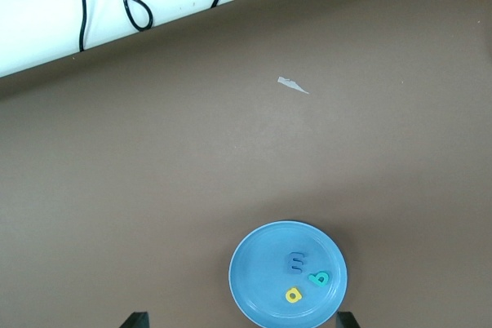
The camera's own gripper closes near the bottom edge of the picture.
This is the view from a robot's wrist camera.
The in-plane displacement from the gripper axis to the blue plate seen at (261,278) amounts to 0.6 cm to the right and 10.9 cm down.
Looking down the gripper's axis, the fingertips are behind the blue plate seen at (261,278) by 37.9 cm.
